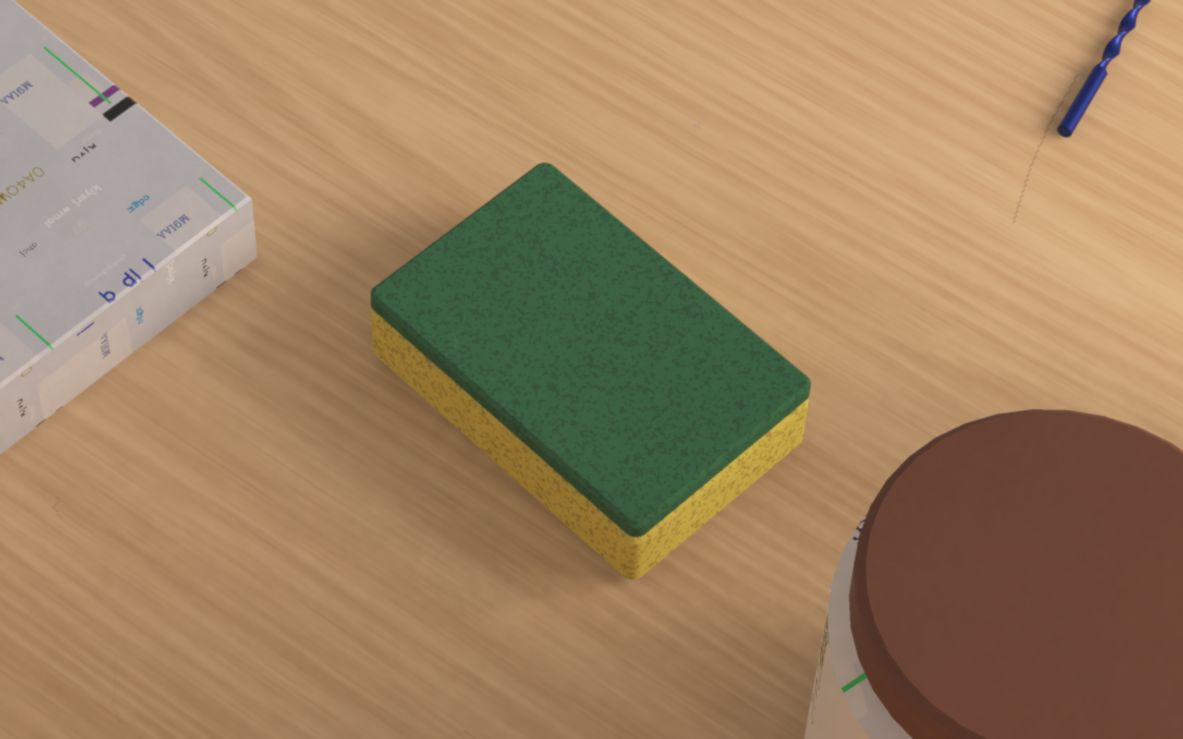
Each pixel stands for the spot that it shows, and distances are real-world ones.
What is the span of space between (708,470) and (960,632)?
0.13 meters

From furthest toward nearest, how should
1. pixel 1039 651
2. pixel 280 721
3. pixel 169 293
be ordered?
1. pixel 169 293
2. pixel 280 721
3. pixel 1039 651

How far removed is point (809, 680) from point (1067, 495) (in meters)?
0.12

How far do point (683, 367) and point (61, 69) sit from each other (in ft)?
0.57

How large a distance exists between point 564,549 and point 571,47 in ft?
0.49

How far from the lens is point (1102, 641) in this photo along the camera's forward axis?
1.997ft

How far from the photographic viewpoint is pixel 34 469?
0.75 metres

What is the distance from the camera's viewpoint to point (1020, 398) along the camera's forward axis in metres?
0.77

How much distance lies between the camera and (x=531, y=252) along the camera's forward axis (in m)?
0.76

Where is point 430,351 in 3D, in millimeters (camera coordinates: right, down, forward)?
(-37, -4, 741)

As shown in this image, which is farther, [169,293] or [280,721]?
[169,293]

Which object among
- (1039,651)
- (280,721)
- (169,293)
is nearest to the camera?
(1039,651)

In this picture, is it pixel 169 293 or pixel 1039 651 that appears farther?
pixel 169 293

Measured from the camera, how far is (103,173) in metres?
0.77

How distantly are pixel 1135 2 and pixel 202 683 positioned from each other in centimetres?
30.6

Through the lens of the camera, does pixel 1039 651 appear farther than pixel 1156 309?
No

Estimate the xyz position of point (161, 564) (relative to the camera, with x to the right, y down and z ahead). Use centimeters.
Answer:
(-9.8, 4.5, 73.5)

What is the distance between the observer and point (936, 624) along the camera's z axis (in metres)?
0.61

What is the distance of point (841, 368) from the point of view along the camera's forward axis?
0.77m

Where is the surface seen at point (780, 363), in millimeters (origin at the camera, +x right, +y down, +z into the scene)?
(43, -1, 740)

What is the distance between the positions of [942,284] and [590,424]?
0.355 feet

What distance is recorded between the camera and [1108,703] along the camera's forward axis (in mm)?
601

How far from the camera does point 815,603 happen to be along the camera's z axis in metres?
0.73
